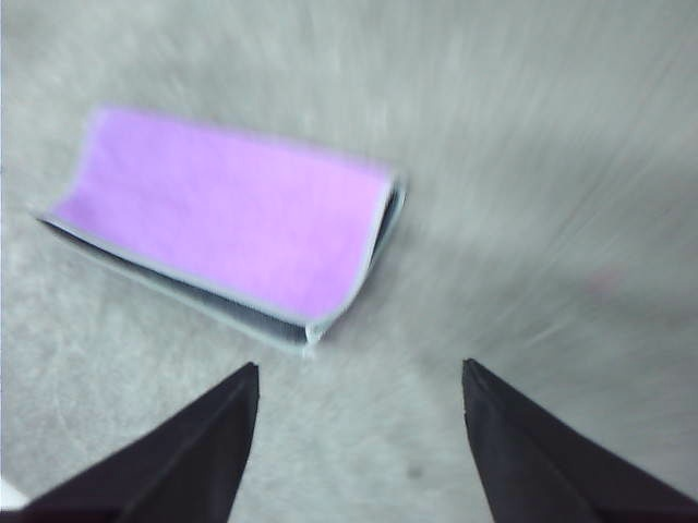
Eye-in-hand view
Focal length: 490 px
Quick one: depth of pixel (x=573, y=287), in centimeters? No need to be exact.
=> 24
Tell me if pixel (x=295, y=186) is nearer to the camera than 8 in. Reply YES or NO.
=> NO
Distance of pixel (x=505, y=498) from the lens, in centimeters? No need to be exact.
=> 10
